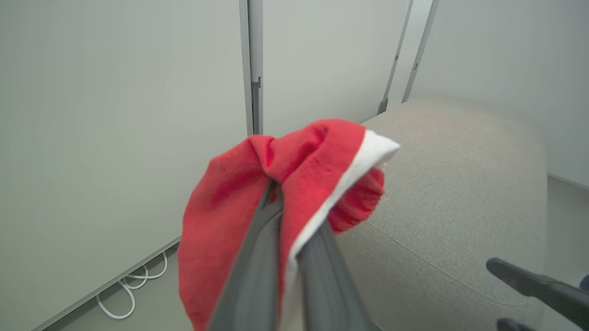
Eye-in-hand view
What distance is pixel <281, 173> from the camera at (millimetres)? 84 mm
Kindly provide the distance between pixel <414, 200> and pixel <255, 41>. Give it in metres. 0.570 m
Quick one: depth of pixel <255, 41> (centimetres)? 62.8 cm
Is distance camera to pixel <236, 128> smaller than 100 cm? yes
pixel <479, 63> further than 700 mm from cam yes
